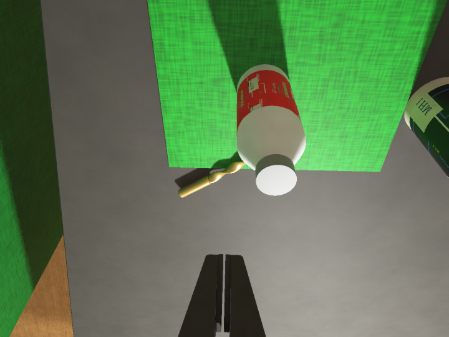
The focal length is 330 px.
required lateral move for pixel (385, 5): right
closest to fingertips between the drill bit and the bottle @ (269, 128): bottle
approach-axis distance from the jaw tips to pixel (284, 4) (mm): 244
pixel (284, 4) sideways distance from gripper (mm; count right as positive): +51
pixel (442, 144) L-R distance from jaws (mm; count right as positive): +199
fingertip advance needed to reach pixel (385, 5) (mm): 243
